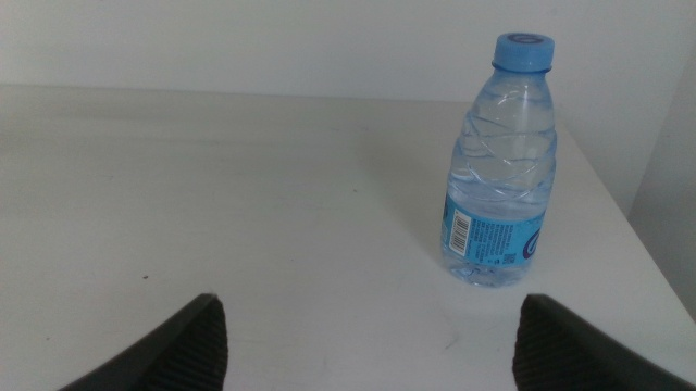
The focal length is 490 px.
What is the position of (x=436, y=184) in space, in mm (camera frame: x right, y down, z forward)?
(83, -10, 460)

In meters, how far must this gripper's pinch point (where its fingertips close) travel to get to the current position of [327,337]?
0.195

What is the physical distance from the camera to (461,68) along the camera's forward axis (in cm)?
60.4

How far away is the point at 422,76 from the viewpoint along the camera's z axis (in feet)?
2.007

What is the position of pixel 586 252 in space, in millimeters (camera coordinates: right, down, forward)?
(183, 44, 379)

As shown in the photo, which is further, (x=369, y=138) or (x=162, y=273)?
(x=369, y=138)

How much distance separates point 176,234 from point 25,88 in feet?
1.328

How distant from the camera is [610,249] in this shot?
384 mm

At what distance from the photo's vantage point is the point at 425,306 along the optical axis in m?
0.327

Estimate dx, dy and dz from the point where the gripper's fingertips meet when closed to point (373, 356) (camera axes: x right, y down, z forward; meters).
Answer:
(0.009, 0.065, 0.174)

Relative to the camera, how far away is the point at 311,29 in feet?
1.931

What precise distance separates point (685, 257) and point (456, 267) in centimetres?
38.9

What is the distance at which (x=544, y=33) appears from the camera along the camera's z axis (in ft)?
1.882

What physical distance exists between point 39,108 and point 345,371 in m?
0.512

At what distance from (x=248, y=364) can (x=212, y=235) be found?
5.21 inches

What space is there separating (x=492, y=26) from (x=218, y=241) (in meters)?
0.403

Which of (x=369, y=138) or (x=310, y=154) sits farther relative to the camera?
(x=369, y=138)

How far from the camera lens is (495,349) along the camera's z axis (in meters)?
0.297

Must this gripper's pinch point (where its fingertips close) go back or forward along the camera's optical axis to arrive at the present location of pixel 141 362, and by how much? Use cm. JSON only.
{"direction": "back", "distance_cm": 3.5}

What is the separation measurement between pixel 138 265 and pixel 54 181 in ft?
0.523

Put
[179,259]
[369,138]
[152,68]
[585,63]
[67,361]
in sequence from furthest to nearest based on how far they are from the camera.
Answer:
[152,68]
[585,63]
[369,138]
[179,259]
[67,361]

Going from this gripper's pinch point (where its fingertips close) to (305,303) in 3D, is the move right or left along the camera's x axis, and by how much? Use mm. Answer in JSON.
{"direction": "left", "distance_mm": 35}

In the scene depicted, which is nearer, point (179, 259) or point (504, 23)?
point (179, 259)

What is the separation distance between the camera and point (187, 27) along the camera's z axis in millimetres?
597

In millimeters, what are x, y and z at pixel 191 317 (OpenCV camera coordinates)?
(-31, 25, 99)

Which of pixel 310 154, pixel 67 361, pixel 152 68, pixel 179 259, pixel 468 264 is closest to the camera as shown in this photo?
pixel 67 361

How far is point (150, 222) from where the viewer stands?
0.402 meters
